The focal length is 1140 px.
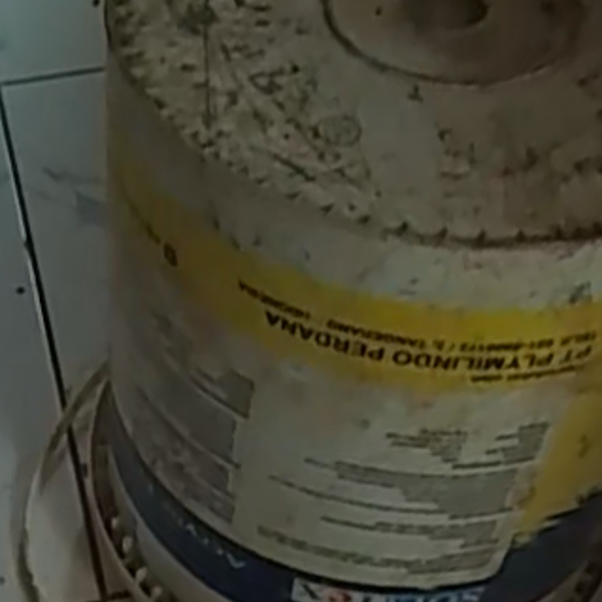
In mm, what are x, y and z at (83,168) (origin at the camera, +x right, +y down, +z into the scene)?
(-187, -114, 975)

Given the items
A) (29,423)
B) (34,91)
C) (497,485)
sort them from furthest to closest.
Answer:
(34,91)
(29,423)
(497,485)

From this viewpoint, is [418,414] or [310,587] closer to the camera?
[418,414]

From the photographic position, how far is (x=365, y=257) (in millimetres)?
379

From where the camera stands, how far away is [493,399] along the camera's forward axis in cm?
43.0

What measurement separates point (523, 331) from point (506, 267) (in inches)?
1.30

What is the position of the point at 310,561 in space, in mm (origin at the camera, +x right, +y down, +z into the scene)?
(4, 121, 526)

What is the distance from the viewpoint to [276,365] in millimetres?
437

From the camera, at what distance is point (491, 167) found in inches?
15.99

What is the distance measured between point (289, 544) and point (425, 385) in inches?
5.38

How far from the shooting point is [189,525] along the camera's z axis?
55.9 centimetres

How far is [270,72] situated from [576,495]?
0.750 feet

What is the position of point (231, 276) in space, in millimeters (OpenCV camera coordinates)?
(-26, -9, 416)

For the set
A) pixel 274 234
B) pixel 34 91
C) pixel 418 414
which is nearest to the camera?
pixel 274 234

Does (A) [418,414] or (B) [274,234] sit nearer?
(B) [274,234]

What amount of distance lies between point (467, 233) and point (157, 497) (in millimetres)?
258

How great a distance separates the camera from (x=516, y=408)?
43.8 cm

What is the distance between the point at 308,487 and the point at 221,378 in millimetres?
64

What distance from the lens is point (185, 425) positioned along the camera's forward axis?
1.650ft

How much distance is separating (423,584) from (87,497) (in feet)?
0.888

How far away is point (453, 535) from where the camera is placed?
50.1cm

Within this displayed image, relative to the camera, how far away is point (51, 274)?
2.863 ft

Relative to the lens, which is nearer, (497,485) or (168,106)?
(168,106)
